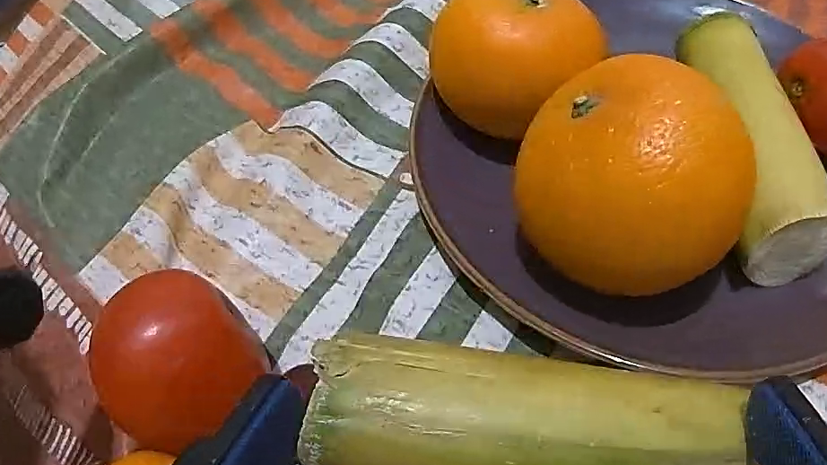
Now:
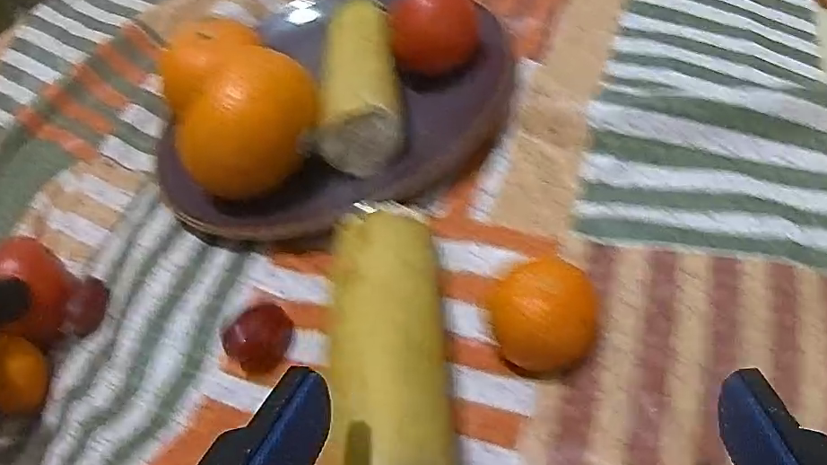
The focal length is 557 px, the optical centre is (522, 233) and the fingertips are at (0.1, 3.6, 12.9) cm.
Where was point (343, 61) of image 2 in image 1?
[765, 118]
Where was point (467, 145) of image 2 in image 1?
out of view
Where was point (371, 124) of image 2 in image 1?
[818, 229]
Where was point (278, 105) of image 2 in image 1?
[736, 175]
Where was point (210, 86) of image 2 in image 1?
[599, 103]
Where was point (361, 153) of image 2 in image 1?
[779, 257]
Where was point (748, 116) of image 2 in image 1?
out of view
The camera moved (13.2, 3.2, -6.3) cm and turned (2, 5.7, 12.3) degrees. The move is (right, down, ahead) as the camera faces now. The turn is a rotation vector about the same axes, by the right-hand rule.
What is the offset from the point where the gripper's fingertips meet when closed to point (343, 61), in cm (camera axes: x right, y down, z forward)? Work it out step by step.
Same point in image 1: (765, 118)
Lens distortion: too large to triangulate
Depth ≈ 23.7 cm
Right of the camera ≈ -8.2 cm
Down from the camera ≈ -7.9 cm
Offset = (right, down, depth) - fingertips = (-8.2, -7.9, 23.7) - (0.1, 3.6, 12.9) = (-8.3, -11.5, 10.8) cm
Would closing now pinch that exact spot? no
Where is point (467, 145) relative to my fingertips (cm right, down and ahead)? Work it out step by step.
Same point in image 1: out of view, so can't triangulate
Depth ≈ 22.0 cm
Right of the camera = (x - centre x) * depth / focal length = (467 - 522) * 22.0 / 557 = -2.2 cm
Down from the camera = (y - centre y) * depth / focal length = (145 - 233) * 22.0 / 557 = -3.5 cm
Offset = (right, down, depth) - fingertips = (-2.2, -3.5, 22.0) - (0.1, 3.6, 12.9) = (-2.3, -7.1, 9.1) cm
Would closing now pinch that exact spot? no
